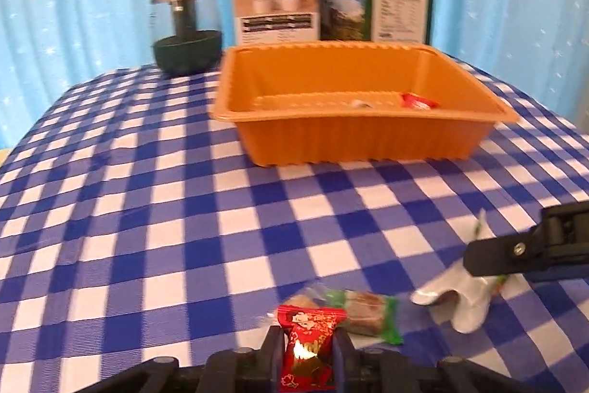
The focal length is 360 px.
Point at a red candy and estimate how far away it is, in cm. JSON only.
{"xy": [308, 347], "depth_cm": 14.1}
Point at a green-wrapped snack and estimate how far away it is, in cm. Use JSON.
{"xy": [367, 311], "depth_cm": 19.0}
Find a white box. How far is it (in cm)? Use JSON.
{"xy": [274, 2], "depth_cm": 45.7}
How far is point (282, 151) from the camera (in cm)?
29.7
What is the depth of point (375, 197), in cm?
28.3
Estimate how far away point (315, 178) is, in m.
0.301
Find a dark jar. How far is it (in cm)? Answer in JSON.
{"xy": [185, 33], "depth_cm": 50.1}
